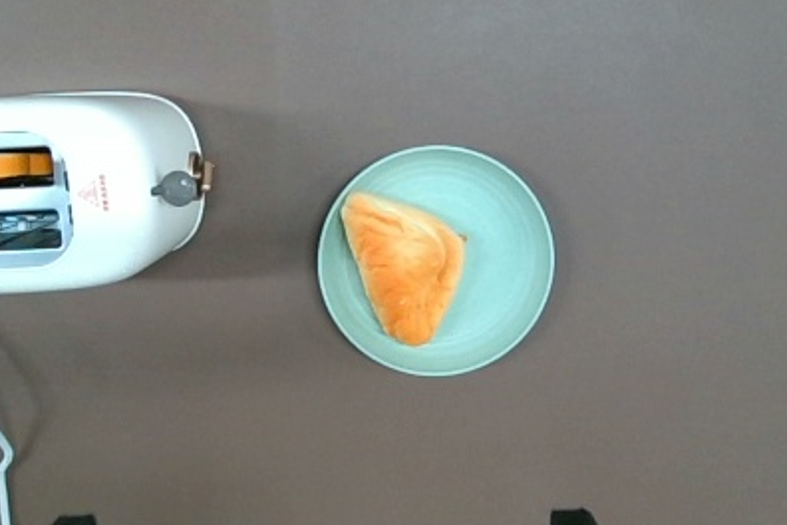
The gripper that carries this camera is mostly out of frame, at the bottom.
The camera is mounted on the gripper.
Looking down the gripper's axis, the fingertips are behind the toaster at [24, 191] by 35.7 centimetres.
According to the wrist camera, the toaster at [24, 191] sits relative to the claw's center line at 4.1 centimetres up.
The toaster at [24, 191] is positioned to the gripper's left.
